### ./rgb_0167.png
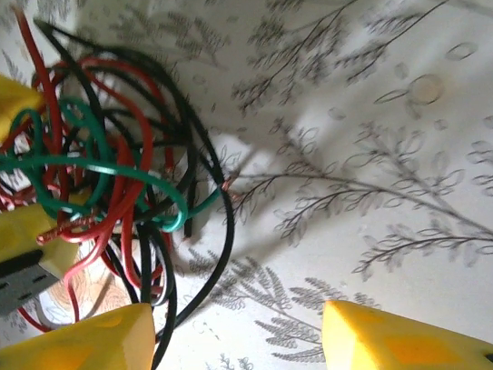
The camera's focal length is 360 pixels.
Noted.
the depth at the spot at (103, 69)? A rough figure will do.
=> The spot at (103, 69) has a depth from the camera of 17cm.
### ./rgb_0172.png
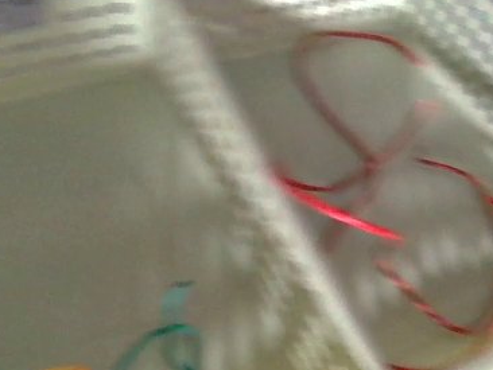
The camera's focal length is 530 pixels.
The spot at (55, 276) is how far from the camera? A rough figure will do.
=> The spot at (55, 276) has a depth from the camera of 29cm.
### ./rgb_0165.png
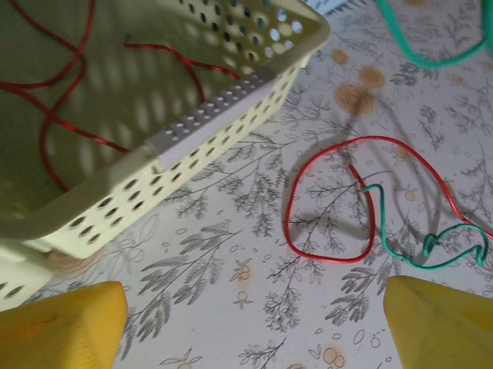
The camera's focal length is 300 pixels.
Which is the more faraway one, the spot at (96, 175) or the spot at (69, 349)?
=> Looking at the spot at (96, 175) and the spot at (69, 349), the one further back is the spot at (96, 175).
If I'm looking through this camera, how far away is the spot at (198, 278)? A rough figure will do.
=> From where the picture was taken, the spot at (198, 278) is about 19cm away.
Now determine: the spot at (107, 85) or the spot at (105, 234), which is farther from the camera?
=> When the spot at (107, 85) and the spot at (105, 234) are compared by camera distance, the farther is the spot at (107, 85).
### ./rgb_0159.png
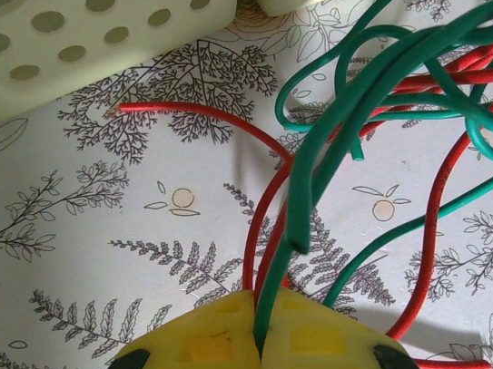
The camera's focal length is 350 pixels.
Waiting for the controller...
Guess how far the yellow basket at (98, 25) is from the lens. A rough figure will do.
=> Judging by eye, the yellow basket at (98, 25) is 10cm from the camera.
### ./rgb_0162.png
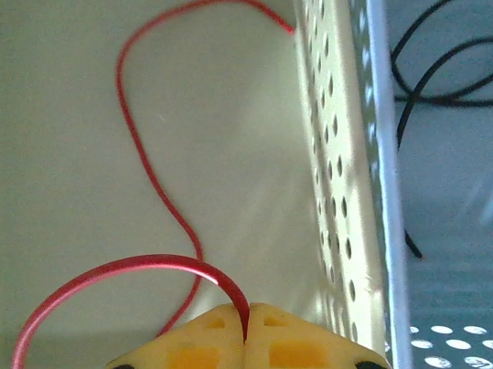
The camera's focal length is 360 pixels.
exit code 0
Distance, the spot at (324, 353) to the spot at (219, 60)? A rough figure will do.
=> Measured in 3D, the distance from the spot at (324, 353) to the spot at (219, 60) is 17cm.
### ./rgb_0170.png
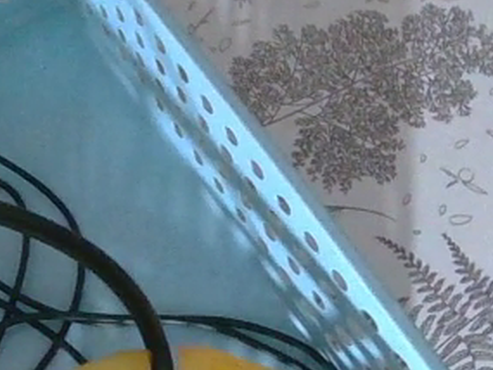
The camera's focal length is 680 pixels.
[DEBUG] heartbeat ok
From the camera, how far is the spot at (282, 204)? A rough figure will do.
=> The camera is separated from the spot at (282, 204) by 23cm.
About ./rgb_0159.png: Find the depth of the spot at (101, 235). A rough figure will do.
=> From where the picture was taken, the spot at (101, 235) is about 12cm away.
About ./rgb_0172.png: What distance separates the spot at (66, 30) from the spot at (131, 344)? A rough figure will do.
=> In the real scene, the spot at (66, 30) and the spot at (131, 344) are separated by 19cm, point to point.
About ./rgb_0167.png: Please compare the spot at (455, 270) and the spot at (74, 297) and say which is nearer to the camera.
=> In the depth comparison of the spot at (455, 270) and the spot at (74, 297), the closer one is the spot at (455, 270).
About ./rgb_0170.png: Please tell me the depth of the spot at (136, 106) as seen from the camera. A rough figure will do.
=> The spot at (136, 106) sits 30cm from the camera.
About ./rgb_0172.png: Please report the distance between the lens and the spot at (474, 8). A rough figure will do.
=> The z-distance from the camera to the spot at (474, 8) is 35cm.
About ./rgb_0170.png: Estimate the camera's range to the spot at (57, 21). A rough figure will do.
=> Judging by eye, the spot at (57, 21) is 31cm from the camera.
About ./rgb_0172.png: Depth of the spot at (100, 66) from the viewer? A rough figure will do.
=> Relative to the camera, the spot at (100, 66) sits at a depth of 36cm.
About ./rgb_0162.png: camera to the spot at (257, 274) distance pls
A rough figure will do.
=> The spot at (257, 274) sits 19cm from the camera.
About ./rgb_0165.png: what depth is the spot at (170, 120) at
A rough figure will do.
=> The z-distance from the camera to the spot at (170, 120) is 23cm.
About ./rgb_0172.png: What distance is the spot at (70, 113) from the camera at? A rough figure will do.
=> The spot at (70, 113) is at a depth of 35cm.
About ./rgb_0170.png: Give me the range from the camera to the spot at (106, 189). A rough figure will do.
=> The spot at (106, 189) has a depth from the camera of 29cm.
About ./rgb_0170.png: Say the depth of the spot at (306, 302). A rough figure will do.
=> The camera's distance to the spot at (306, 302) comes out to 26cm.
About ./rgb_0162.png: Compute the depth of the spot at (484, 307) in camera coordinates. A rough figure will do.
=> Measured from the camera, the spot at (484, 307) is 18cm away.
